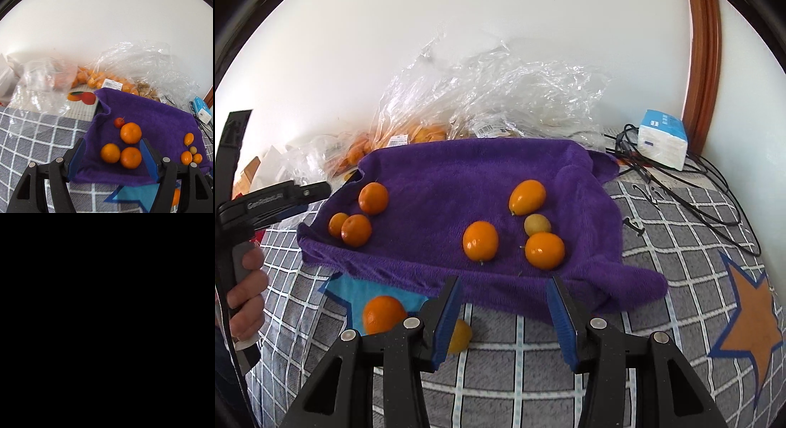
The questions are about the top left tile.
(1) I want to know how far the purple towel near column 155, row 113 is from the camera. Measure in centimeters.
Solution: 27.1 centimeters.
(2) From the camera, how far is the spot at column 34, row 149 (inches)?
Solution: 5.7 inches.
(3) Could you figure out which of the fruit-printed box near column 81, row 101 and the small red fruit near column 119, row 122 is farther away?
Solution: The fruit-printed box.
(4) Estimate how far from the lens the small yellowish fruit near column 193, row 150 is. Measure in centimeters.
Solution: 18.0 centimeters.
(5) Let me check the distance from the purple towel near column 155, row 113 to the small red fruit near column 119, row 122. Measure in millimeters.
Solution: 133 millimeters.
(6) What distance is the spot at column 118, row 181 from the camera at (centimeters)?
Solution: 11.8 centimeters.
